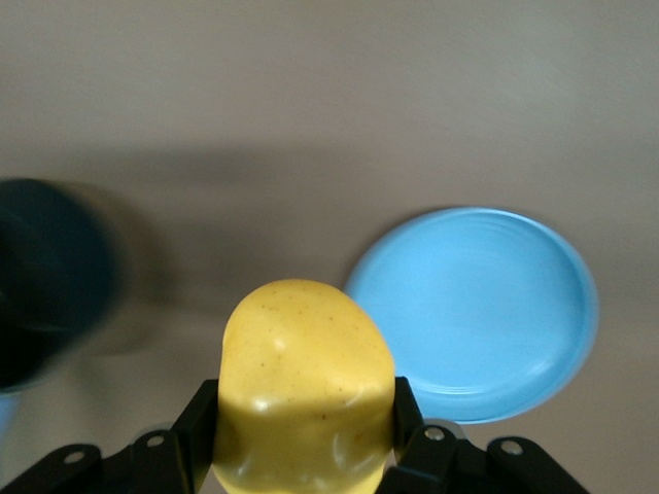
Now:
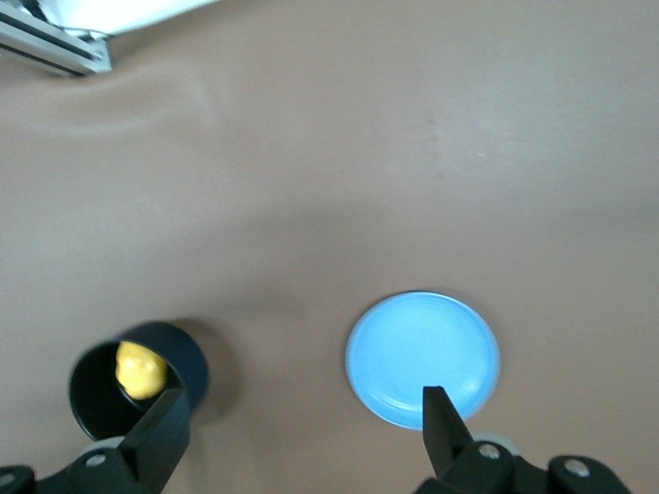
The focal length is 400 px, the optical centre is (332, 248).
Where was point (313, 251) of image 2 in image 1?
[314, 107]
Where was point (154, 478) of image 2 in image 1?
on the gripper
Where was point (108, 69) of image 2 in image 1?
out of view
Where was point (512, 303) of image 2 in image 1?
[626, 262]
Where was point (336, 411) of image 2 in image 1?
hidden
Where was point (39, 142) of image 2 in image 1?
out of view
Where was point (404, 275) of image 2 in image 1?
[463, 181]
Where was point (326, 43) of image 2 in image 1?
out of view
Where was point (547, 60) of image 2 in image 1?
out of view
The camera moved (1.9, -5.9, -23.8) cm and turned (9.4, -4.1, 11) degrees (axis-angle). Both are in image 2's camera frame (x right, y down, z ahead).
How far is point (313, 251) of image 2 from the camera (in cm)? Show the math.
In image 1: (314, 107)
Lens distortion: small
Corrected for the turn = (314, 107) rotated by (-9.4, 4.1, -11) degrees = (323, 180)
Disparity in y = 180 - 251 = -71 px
Pixels from centre = 180 - 248 = -68 px
Depth = (focal length * move down - pixels from centre * move ahead) / disparity = (400 * (-5.9) - (-68) * (-23.8)) / (-71) = (-2360 - 1618.4) / (-71) = -3978.4 / (-71) = 56.0 cm
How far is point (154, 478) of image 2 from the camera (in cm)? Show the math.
In image 1: it moves with the camera, so can't triangulate
Depth: about 12.1 cm
